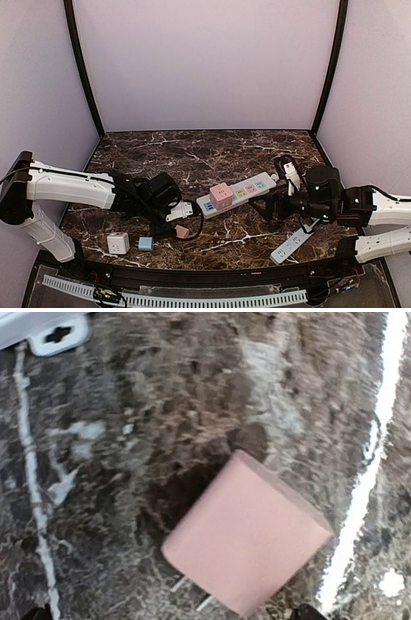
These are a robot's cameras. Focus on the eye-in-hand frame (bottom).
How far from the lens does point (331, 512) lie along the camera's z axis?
0.431 ft

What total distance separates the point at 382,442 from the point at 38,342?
144mm

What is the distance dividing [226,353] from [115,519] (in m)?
0.081

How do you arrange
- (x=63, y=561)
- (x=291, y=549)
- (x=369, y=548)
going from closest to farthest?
(x=291, y=549) → (x=369, y=548) → (x=63, y=561)

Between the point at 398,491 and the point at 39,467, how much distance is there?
0.152 metres

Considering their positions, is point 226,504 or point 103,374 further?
point 103,374

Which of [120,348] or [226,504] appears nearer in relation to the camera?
[226,504]

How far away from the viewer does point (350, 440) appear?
0.126 meters

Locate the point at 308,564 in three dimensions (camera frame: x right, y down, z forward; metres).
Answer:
(0.042, 0.040, 0.136)

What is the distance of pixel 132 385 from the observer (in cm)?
13.4

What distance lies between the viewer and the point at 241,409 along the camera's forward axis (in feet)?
0.426

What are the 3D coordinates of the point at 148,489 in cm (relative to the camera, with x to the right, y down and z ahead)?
(-2.3, 1.0, 14.1)

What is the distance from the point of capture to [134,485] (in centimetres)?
14.1

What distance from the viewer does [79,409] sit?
13.9cm

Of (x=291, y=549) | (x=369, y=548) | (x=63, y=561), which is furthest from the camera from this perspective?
(x=63, y=561)

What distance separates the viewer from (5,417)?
0.477ft

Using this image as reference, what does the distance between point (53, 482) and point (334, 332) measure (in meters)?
0.132

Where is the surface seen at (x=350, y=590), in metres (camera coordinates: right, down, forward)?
(0.062, 0.053, 0.135)

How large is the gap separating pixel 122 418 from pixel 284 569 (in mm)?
83

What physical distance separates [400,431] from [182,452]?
86 mm

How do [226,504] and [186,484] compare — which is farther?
[186,484]

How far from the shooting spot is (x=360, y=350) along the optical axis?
0.391 ft

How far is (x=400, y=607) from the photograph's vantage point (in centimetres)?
13.3
